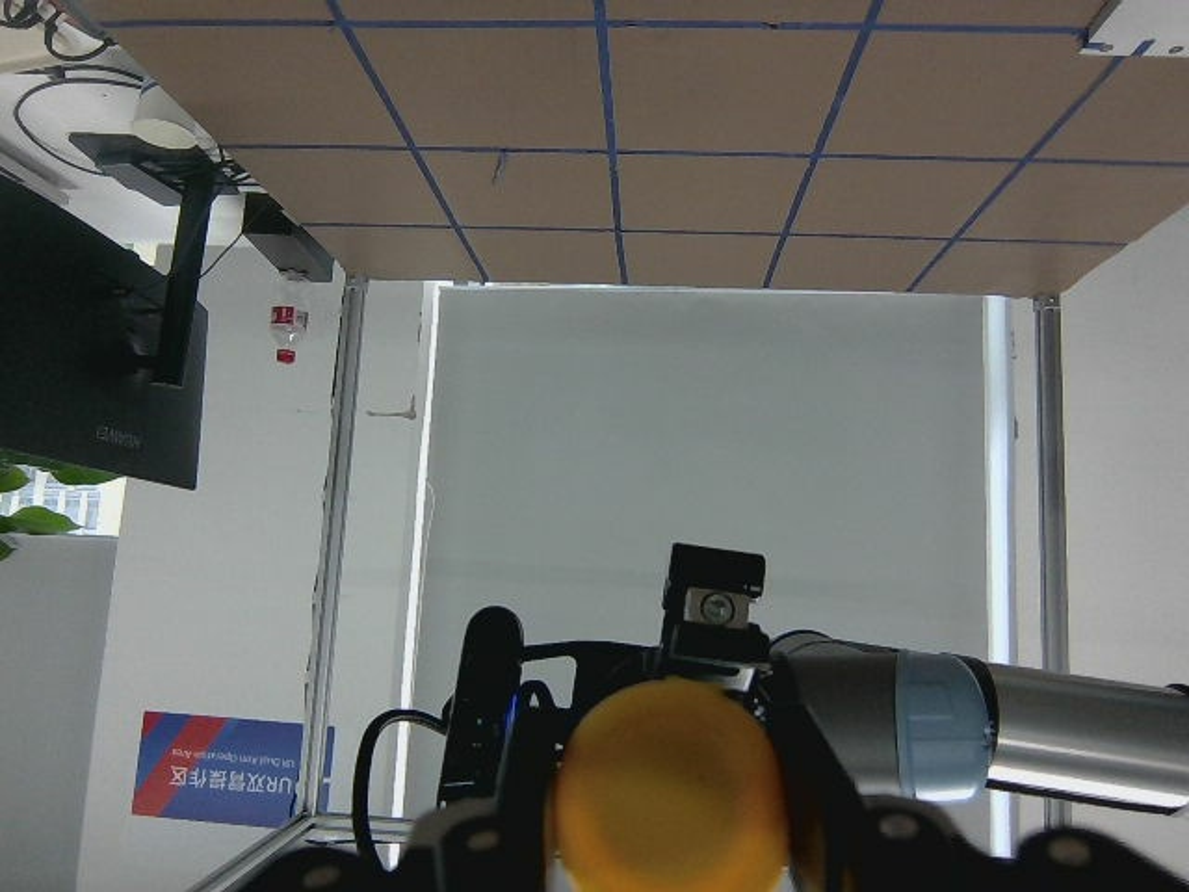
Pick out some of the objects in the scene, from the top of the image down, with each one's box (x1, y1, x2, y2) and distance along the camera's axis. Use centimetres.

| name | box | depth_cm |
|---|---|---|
| white plastic object | [130, 80, 197, 151] | 99.3 |
| black monitor | [0, 177, 206, 489] | 113.1 |
| clear plastic bottle | [269, 269, 308, 364] | 147.8 |
| blue and red sign | [132, 712, 303, 827] | 237.7 |

